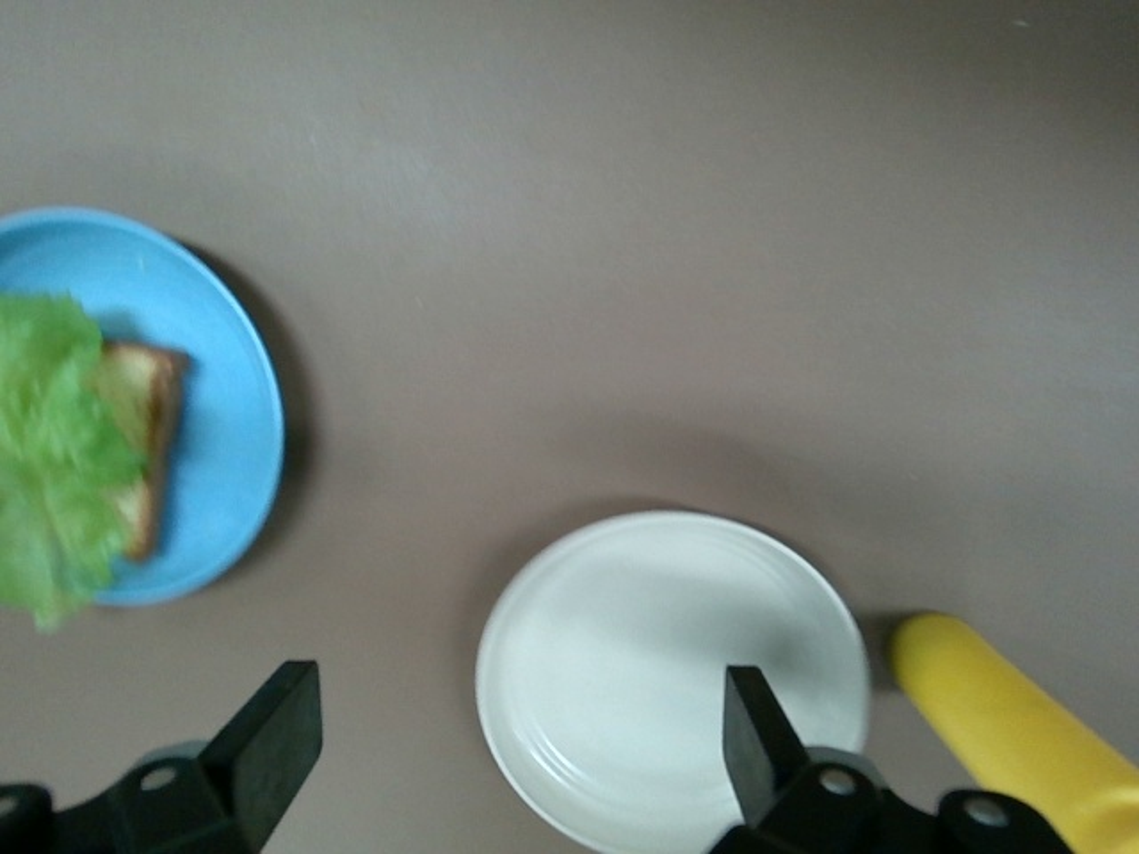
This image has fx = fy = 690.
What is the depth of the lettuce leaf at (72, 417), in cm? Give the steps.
Actual size ~ 16.1 cm
Opposite edges: (72, 301), (72, 611)
Size in the image = 611 - 301 = 310 px
Distance from the camera = focal length * actual size / size in the image = 690 * 16.1 / 310 = 35.8 cm
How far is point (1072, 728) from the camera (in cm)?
26.6
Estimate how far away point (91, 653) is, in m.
0.398
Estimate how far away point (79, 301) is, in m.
0.352
